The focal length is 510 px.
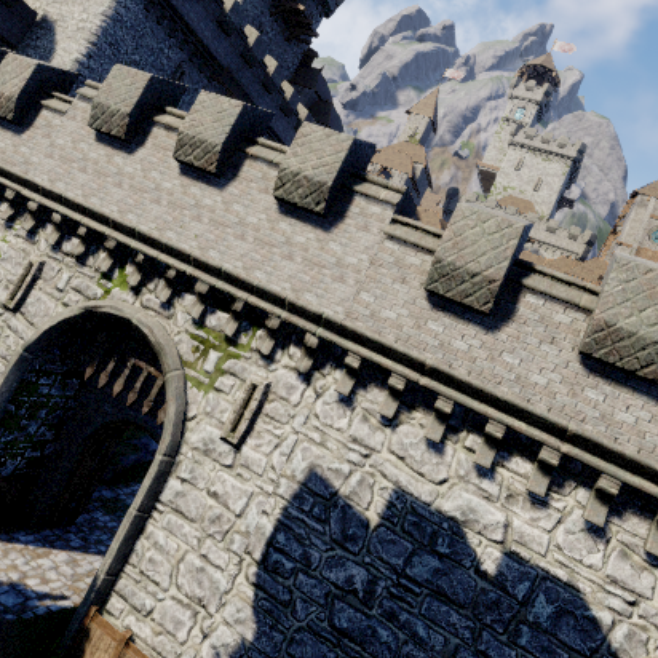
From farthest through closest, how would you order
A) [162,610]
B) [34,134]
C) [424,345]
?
[34,134]
[162,610]
[424,345]

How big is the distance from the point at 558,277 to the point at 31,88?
1487 cm

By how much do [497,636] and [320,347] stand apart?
5979mm

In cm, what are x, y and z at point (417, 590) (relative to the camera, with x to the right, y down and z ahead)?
(164, 463, 977)

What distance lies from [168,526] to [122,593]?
159 cm

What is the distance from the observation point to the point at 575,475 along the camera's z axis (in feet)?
30.1

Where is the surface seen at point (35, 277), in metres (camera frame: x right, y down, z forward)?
(-7.63, -1.45, 13.93)

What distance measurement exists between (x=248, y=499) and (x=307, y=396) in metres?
2.34

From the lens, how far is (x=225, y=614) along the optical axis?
428 inches

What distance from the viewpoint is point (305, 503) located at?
10.7 meters

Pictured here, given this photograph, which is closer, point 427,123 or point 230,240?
point 230,240

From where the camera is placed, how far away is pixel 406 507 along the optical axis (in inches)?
395

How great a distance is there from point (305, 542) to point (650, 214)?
48782 millimetres

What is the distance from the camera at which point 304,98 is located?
45636 mm

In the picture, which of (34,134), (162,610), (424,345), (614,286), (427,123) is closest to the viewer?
(614,286)

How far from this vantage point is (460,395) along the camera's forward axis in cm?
963

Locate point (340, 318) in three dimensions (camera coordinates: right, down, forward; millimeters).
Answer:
(273, -258, 10505)

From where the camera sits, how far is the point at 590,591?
8.85m

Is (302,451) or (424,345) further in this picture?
(302,451)

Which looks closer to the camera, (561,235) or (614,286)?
(614,286)

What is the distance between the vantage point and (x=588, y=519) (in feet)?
28.9

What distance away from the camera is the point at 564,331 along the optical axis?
9.09 metres

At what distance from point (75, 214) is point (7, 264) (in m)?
2.68
